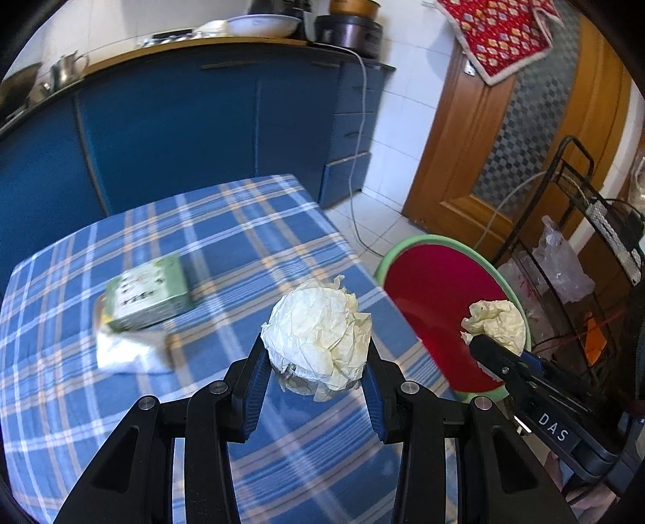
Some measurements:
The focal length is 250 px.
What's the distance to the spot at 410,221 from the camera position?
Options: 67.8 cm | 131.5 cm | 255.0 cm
131.5 cm
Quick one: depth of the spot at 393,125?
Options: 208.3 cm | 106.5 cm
106.5 cm
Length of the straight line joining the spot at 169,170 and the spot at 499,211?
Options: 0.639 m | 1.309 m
1.309 m
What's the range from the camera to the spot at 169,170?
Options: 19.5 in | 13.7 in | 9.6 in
19.5 in
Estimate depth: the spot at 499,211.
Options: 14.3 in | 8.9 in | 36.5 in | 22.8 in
36.5 in
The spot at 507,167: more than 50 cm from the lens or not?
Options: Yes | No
Yes
